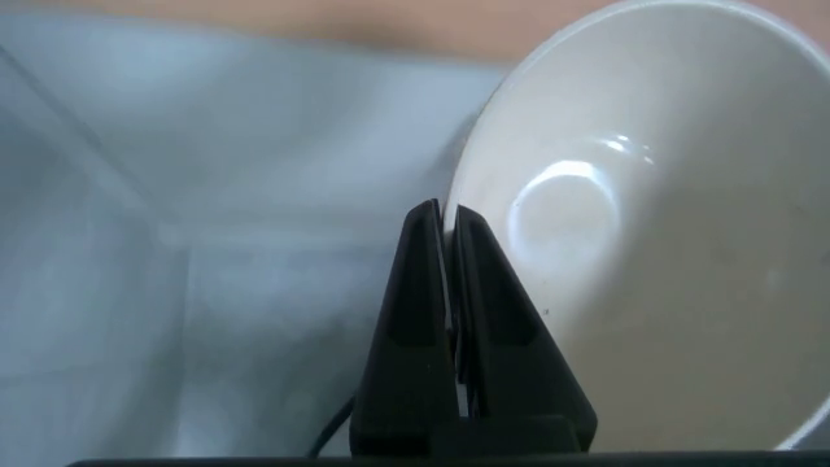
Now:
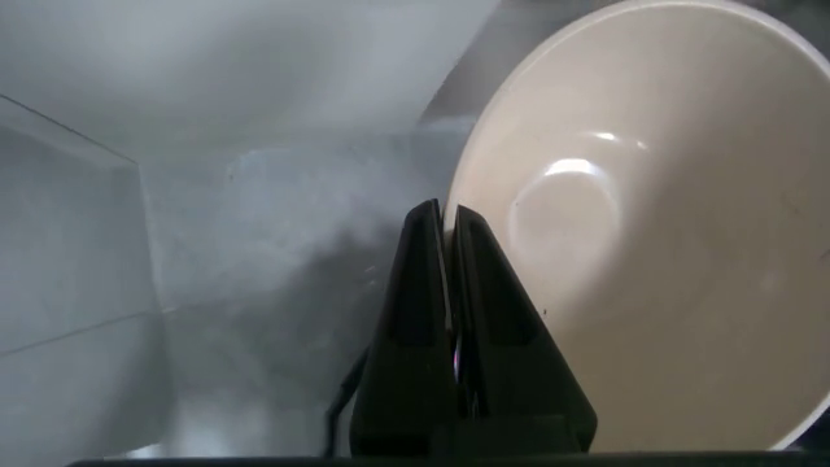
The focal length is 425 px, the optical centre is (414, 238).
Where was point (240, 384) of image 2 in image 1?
[232, 428]
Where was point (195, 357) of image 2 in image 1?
[200, 400]
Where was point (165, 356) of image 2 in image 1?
[178, 395]
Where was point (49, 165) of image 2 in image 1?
[154, 242]
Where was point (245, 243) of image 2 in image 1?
[259, 311]
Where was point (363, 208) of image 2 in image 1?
[355, 296]
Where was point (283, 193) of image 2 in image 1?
[295, 277]
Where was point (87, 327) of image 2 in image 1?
[146, 359]
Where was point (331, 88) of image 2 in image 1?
[351, 220]
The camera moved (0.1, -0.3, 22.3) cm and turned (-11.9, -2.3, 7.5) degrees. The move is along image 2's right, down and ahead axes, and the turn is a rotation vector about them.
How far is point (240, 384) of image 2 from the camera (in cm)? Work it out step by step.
Same point in image 1: (232, 428)
Lens distortion: small
Without the rotation = (232, 428) rotated by (11.9, 2.3, -7.5) degrees = (282, 347)
Disparity in x = 282 - 240 = 42 px
Pixels from centre = 282 - 414 = -132 px
Depth = (focal length * move right - pixels from centre * move ahead) / disparity = (425 * 0.1 - (-132) * 22.3) / 42 = (42.5 - (-2943.6)) / 42 = 2986.1 / 42 = 71.1 cm
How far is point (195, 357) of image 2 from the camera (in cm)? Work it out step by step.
Same point in image 1: (200, 400)
Lens distortion: small
Without the rotation = (200, 400) rotated by (11.9, 2.3, -7.5) degrees = (248, 326)
Disparity in x = 248 - 195 = 53 px
Pixels from centre = 248 - 414 = -166 px
Depth = (focal length * move right - pixels from centre * move ahead) / disparity = (425 * 0.1 - (-166) * 22.3) / 53 = (42.5 - (-3701.8)) / 53 = 3744.3 / 53 = 70.6 cm
